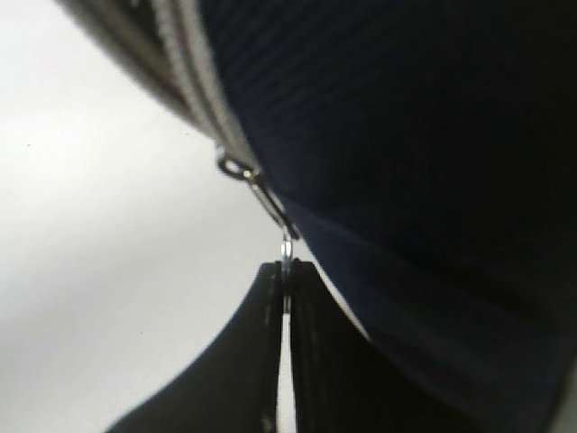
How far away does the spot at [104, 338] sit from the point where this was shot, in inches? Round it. 7
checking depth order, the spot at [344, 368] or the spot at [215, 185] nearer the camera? spot at [344, 368]
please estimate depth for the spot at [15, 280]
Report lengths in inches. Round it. 8
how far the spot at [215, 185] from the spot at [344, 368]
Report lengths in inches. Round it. 6
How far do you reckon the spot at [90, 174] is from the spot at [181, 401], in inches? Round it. 7
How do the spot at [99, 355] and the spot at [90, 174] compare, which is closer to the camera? spot at [99, 355]
